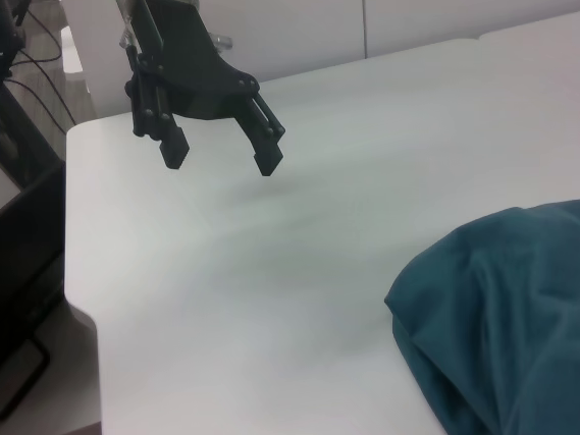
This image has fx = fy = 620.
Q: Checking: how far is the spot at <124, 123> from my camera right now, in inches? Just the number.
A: 32.0
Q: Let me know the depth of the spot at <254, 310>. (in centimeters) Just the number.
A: 47.5
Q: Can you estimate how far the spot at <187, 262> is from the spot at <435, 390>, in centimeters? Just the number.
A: 24.9
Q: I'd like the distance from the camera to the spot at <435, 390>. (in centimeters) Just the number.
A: 37.8
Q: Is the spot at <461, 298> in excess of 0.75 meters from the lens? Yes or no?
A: No.
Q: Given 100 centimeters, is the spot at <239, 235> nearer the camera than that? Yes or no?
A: Yes.
